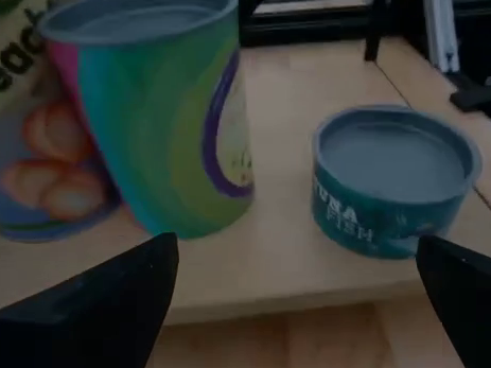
**Question:** Would the short teal can at pixel (393, 181) turn out too wide for fingers spreading to 3 cm?
**Answer:** Yes.

**Question:** In the wrist camera image, does the short teal can at pixel (393, 181) need to be moved right or left to be at the tall green-purple can at pixel (162, 106)?
**Answer:** Left.

**Question:** Picture-wise, does getting the short teal can at pixel (393, 181) to the tall green-purple can at pixel (162, 106) require moving it down or up?
**Answer:** Up.

